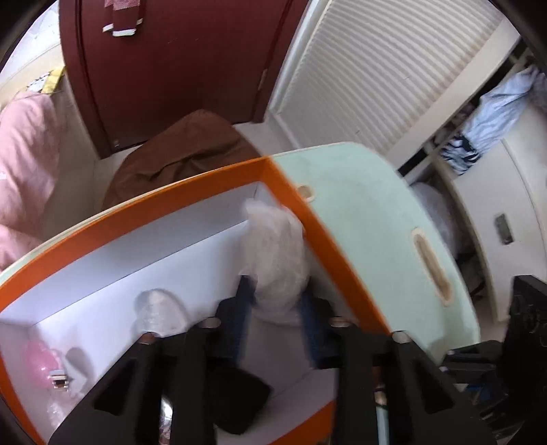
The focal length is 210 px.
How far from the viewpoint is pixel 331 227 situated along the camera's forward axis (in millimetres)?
181

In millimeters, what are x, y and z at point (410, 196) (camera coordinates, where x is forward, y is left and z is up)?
(236, -187, 45)

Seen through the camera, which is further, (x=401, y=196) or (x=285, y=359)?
(x=401, y=196)

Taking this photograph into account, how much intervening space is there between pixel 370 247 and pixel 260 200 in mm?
117

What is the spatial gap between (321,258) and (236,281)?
0.062 meters

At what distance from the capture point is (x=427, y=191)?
1.695 feet

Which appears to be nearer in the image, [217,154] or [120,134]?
[217,154]

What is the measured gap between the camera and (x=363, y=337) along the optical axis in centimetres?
6.5

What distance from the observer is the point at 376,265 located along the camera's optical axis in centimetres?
17.5

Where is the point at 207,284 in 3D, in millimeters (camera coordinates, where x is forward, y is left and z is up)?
(133, 43, -37)

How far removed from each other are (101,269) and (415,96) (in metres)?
0.607

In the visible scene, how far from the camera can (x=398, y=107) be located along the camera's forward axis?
0.391 metres

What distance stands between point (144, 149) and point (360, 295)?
65.7cm

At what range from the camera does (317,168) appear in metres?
0.211

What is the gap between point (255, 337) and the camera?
0.413 feet

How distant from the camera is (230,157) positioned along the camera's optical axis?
0.548 m

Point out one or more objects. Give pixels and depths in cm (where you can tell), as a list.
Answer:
- brown cushion (181, 154): 50.0 cm
- pale green table (362, 205): 20.4 cm
- crumpled clear plastic bag (274, 253)
- orange box (144, 208): 8.6 cm
